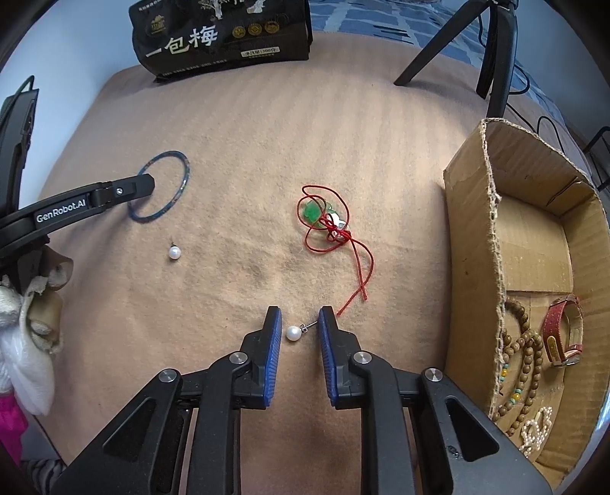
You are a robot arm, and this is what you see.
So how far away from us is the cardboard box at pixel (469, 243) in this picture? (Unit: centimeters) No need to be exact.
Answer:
9 cm
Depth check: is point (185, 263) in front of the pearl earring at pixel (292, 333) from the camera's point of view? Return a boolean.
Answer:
False
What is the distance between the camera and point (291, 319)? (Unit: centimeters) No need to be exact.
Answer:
13 cm
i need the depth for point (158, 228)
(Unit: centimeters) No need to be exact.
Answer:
16 cm
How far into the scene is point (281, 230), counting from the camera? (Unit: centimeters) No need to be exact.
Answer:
15 cm
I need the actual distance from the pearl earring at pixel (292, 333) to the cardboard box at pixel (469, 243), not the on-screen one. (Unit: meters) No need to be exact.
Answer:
0.10 m
